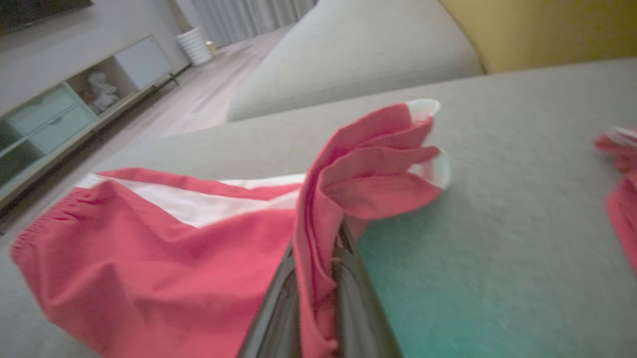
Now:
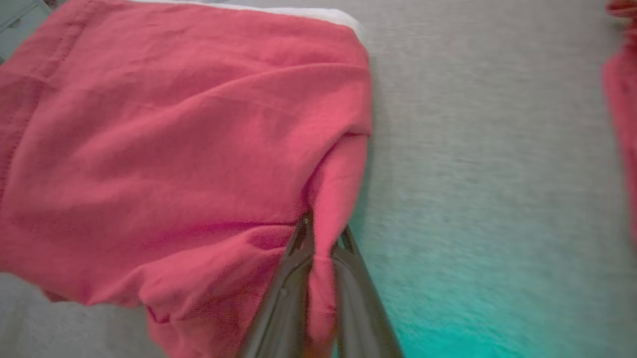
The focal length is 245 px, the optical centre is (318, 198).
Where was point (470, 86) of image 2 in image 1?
[501, 214]
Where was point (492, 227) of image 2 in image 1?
out of view
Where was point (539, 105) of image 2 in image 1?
[572, 233]
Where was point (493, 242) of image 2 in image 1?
out of view
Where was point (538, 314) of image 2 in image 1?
out of view
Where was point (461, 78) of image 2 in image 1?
[491, 206]
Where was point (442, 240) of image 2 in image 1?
out of view
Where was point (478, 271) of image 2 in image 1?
out of view
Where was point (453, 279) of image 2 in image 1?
out of view
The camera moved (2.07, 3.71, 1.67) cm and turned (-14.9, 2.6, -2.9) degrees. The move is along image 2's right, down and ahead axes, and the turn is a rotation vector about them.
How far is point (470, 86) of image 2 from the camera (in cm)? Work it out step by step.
Match in image 1: (501, 214)
Lens distortion: small
Corrected for the turn = (501, 214) rotated by (14.9, -2.6, 2.9) degrees = (487, 159)
Parallax in y = 159 - 86 = 73 px
Pixels from centre = 159 - 198 = -39 px
Depth = (focal length * move down - pixels from centre * move ahead) / parallax = (245 * 3.71 - (-39) * 1.67) / 73 = (908.95 - (-65.13)) / 73 = 974.08 / 73 = 13.3 cm
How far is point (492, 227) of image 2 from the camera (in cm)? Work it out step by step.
Match in image 1: out of view, so can't triangulate
Estimated depth: about 9.6 cm
